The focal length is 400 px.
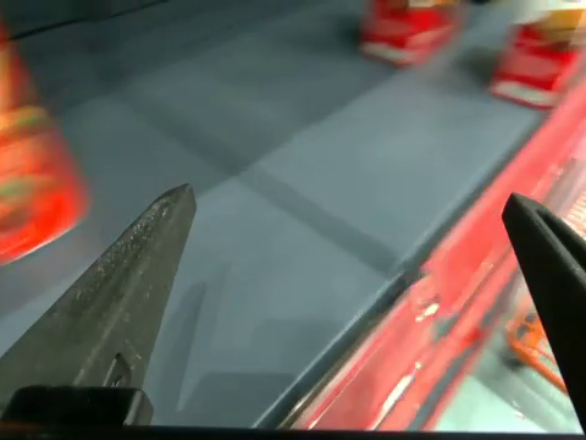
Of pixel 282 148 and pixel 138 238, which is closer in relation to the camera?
pixel 138 238

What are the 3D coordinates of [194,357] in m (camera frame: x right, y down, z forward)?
(-0.041, 0.058, 0.171)

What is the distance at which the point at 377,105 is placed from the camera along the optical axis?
0.291 m

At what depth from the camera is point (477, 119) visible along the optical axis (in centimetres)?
28.1

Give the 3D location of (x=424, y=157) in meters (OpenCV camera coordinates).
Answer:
(0.085, -0.041, 0.255)

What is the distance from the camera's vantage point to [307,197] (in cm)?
23.4

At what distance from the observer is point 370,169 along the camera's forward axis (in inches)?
9.80

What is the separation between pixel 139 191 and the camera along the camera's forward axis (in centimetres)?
24.1

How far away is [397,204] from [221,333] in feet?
0.397

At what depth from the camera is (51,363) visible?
2.76 inches

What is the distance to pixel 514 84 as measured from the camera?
293 millimetres

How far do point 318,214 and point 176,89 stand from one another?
0.169 metres

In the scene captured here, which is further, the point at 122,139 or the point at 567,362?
the point at 122,139

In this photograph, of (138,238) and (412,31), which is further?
(412,31)

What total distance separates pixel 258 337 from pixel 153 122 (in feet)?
0.598

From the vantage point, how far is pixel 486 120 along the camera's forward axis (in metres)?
0.280

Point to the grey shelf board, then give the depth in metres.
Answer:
[293, 159], 0.257 metres

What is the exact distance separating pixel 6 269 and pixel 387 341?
0.191 m
